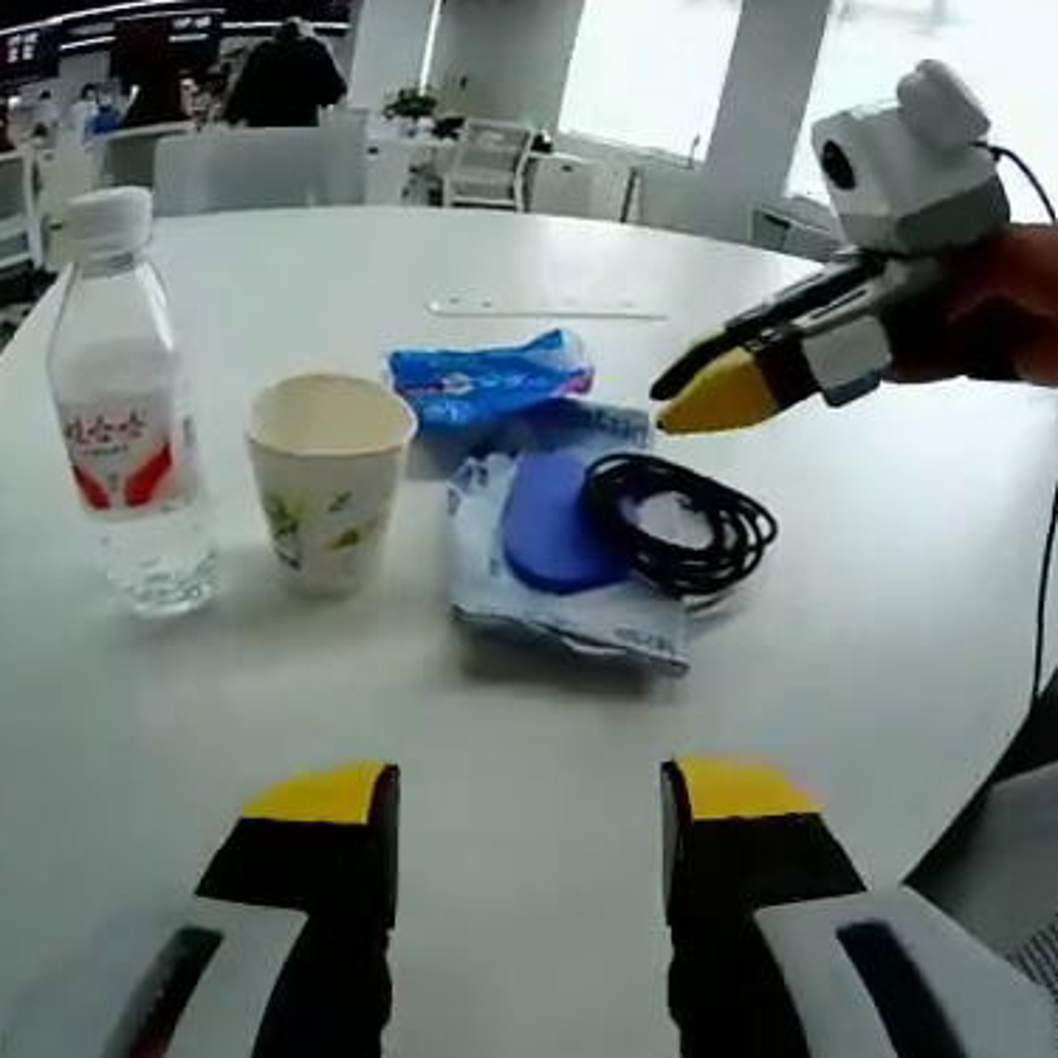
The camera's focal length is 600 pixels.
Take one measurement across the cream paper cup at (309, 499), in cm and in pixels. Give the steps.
True size: about 9.3 cm
Opposite edges: (287, 573), (348, 373)
Size in the image = sqrt((348 - 287)^2 + (573 - 373)^2) = 209 px
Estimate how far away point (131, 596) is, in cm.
21.5
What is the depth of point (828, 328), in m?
0.198
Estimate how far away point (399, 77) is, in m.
4.491
